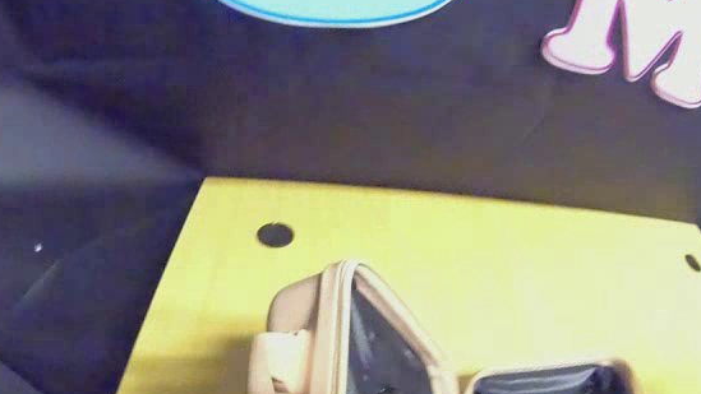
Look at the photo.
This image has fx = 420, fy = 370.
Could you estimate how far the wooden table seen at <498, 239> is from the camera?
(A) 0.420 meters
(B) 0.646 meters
B
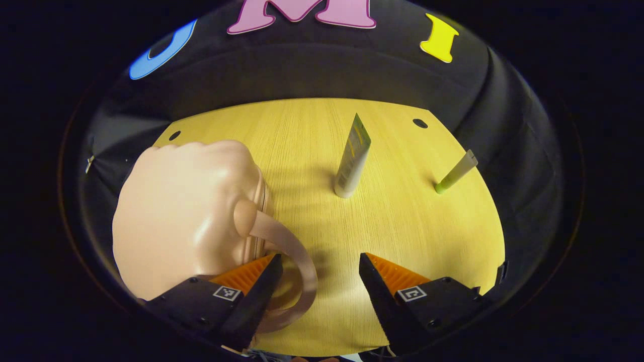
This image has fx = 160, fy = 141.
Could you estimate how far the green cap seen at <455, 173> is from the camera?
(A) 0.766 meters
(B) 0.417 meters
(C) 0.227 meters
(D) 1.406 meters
C
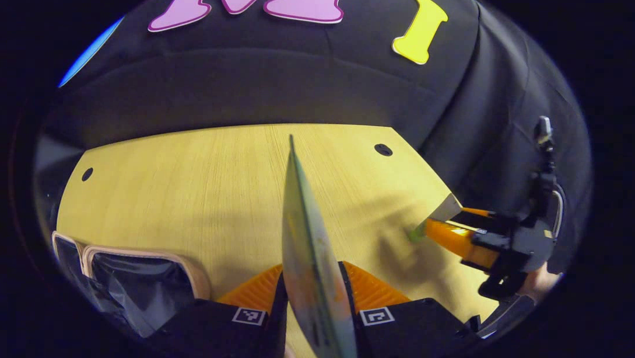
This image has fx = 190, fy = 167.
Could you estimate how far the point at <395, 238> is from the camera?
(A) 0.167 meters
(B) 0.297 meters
B
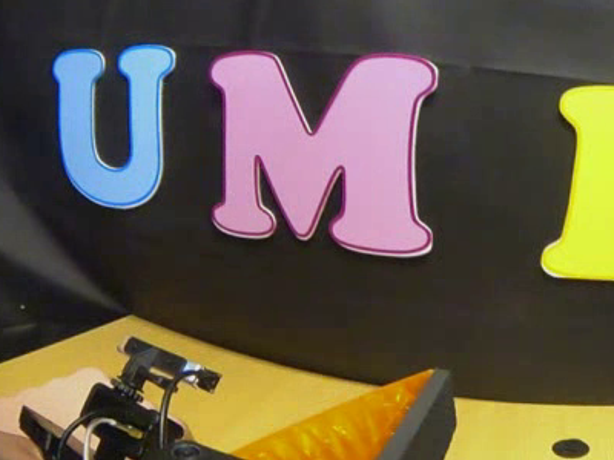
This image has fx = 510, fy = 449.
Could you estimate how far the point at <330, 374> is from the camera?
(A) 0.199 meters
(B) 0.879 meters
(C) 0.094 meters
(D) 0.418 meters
B
